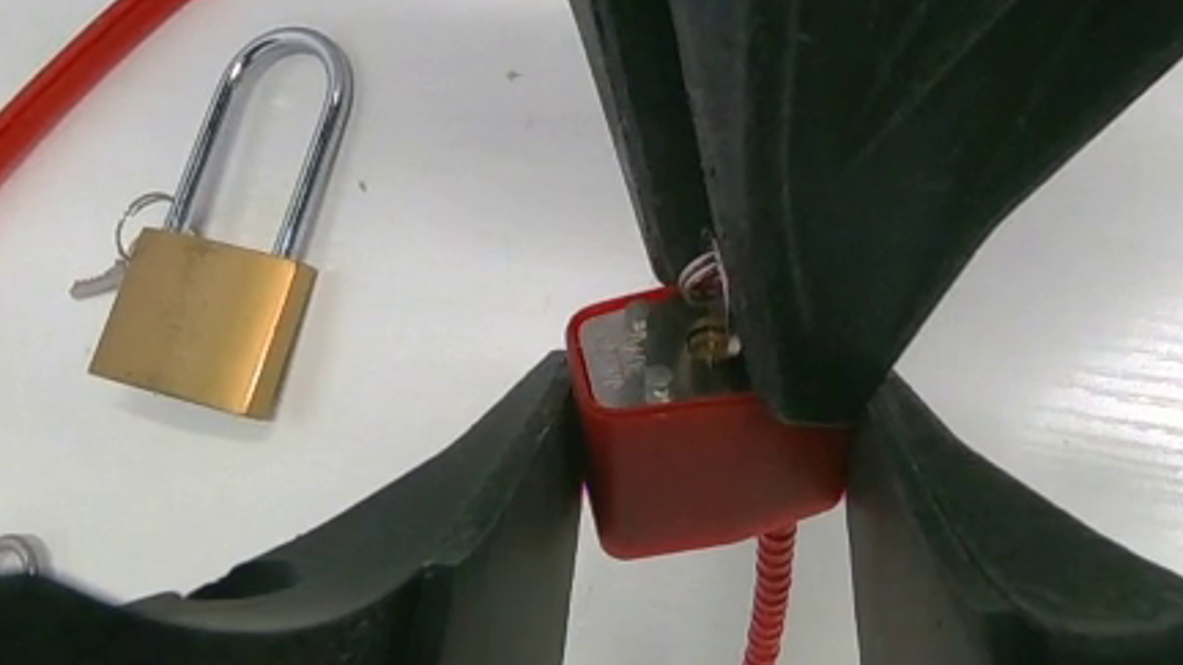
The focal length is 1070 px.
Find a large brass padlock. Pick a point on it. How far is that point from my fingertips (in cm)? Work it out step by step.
Where the fingertips would meet: pixel (713, 375), depth ≈ 14.9 cm
Large brass padlock: pixel (206, 310), depth ≈ 29.5 cm
Forward = object depth − fingertip depth = 29.5 − 14.9 = 14.6 cm
Right of the fingertips ≈ -14.5 cm
Down from the fingertips ≈ 0.0 cm
Distance = √(forward² + right² + down²) = √(14.6² + (-14.5)² + 0.0²) = 20.6 cm
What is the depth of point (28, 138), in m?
0.353
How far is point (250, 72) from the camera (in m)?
0.330
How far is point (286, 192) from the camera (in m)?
0.315
